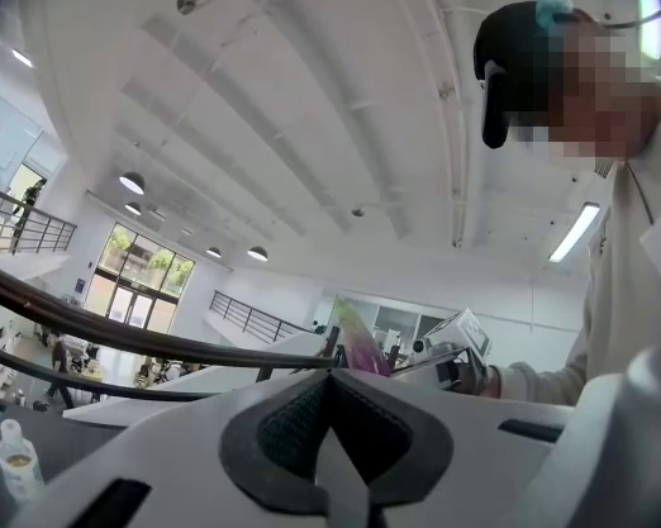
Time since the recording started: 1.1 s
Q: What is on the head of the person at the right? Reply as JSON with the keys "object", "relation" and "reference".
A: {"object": "black cap", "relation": "on", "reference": "person's head"}
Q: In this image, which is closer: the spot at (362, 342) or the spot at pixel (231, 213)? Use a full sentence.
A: In the comparison between the spot at (362, 342) and the spot at pixel (231, 213), the closer to the camera is the spot at (362, 342).
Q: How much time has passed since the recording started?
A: 1.1 s have passed since the recording started.
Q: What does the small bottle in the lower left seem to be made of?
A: It seems to be made of plastic.
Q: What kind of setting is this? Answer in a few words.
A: A large, bright indoor space
